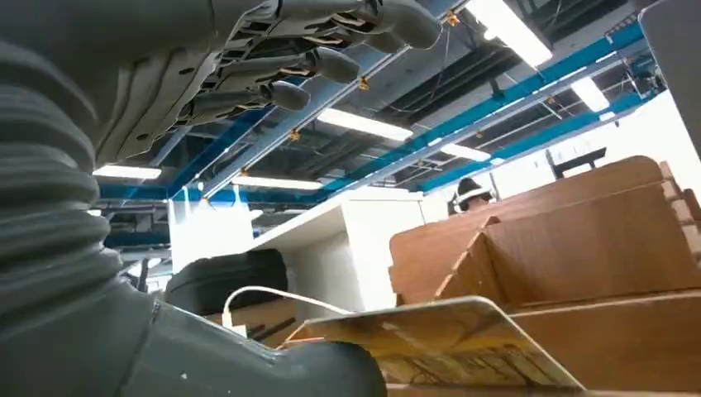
Query: How far into the scene is the point at pixel <446, 336>, counting from the camera (centimeters)? Just the number.
Result: 7.7
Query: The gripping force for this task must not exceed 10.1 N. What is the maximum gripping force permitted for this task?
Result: The maximum permitted gripping force is 10.1 N.
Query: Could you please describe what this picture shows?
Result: The picture shows a grey robotic hand and arm close to the camera in an indoor workspace, with brown wooden compartments, a thin glossy panel, a white shelving unit and a ceiling with blue beams.
Query: What's the depth to the spot at pixel <655, 378> (centimeters)? Just the number.
Result: 9.6
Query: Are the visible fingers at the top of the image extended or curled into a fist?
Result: The visible fingers are extended.
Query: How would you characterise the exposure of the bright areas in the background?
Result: Overexposed and washed out.
